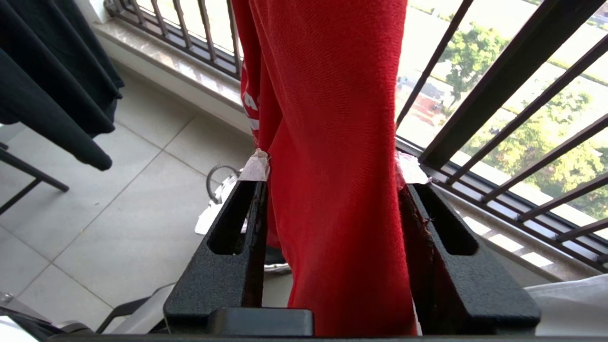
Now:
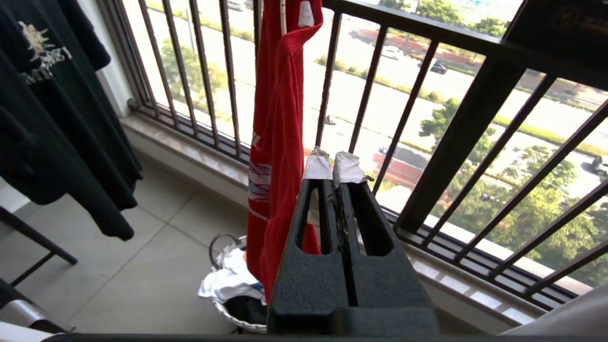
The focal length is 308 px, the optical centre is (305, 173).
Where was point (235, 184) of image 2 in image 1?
[236, 108]
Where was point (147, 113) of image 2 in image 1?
[129, 19]
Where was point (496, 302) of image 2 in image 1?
[520, 249]
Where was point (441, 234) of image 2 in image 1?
[470, 173]
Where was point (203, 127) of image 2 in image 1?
[196, 38]
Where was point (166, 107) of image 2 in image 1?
[150, 12]
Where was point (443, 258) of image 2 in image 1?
[468, 199]
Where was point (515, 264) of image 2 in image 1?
[551, 210]
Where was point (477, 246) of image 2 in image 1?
[509, 189]
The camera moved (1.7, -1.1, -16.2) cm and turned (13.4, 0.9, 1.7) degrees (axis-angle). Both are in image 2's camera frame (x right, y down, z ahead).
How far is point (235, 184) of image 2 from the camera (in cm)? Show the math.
In image 1: (236, 108)
Lens distortion: small
Without the rotation = (236, 108) rotated by (-13.4, -0.9, -1.7) degrees = (232, 183)
Disparity in x = 232 - 235 = -3 px, too small to triangulate
Estimated depth: about 143.2 cm
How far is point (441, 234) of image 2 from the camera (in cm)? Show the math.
In image 1: (470, 173)
Lens distortion: small
Without the rotation = (470, 173) rotated by (-13.4, -0.9, -1.7) degrees = (469, 241)
Disparity in x = 469 - 441 = 28 px
Pixels from centre = 469 - 305 = 164 px
Depth = (focal length * move right - pixels from centre * move ahead) / disparity = (308 * 1.7 - 164 * (-16.2)) / 28 = (523.6 - (-2656.8)) / 28 = 3180.4 / 28 = 113.6 cm
